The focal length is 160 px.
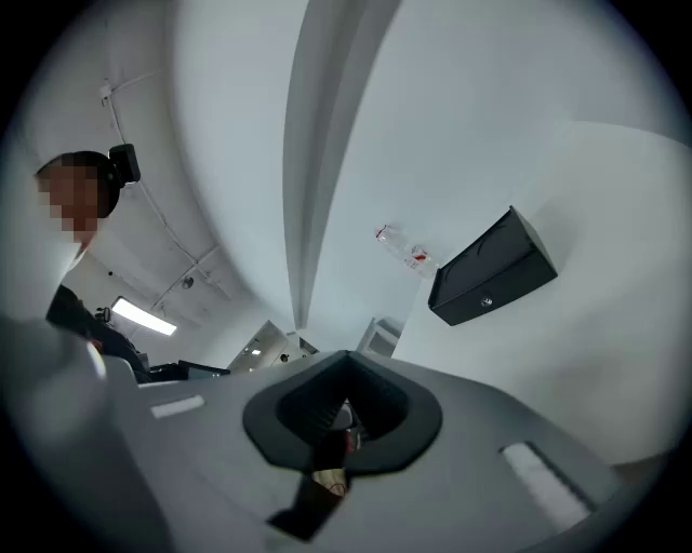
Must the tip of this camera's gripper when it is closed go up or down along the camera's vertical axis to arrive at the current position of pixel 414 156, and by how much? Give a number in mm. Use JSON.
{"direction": "up", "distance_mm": 425}

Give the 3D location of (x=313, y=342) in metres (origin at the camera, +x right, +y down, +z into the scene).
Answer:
(-0.627, 1.252, 2.782)

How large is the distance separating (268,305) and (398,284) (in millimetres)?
2346

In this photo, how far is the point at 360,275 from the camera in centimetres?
97.5

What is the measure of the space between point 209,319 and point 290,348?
9.860 ft

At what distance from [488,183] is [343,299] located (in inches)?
44.72

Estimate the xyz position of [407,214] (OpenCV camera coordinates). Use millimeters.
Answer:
(226, -227, 585)

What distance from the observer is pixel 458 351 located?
26.9cm

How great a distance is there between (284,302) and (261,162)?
1.517 metres

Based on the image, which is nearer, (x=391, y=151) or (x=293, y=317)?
(x=391, y=151)

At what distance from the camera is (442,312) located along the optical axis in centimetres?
32.6

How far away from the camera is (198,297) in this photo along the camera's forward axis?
2.102 metres

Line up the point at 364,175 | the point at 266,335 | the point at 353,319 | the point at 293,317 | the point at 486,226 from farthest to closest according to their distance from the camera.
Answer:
the point at 266,335
the point at 293,317
the point at 353,319
the point at 364,175
the point at 486,226

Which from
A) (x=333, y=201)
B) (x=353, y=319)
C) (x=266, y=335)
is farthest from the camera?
(x=266, y=335)

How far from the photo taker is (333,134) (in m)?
0.494

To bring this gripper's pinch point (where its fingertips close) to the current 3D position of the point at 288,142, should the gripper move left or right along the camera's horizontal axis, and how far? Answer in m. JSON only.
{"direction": "left", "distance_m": 0.198}

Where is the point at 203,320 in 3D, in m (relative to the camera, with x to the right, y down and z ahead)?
(-2.733, 0.888, 2.451)

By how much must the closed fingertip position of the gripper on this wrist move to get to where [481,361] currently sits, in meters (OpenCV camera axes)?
(0.228, 0.092, 0.100)

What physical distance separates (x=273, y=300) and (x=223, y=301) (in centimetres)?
153.2

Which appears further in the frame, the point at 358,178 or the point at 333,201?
the point at 333,201

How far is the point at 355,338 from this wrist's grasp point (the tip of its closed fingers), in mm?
1788

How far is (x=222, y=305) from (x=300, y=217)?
119.29 inches

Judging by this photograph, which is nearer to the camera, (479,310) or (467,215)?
(479,310)

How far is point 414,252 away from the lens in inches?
24.01

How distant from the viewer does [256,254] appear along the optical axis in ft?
4.141

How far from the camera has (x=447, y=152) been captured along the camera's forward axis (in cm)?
37.5

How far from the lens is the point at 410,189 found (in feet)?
1.691
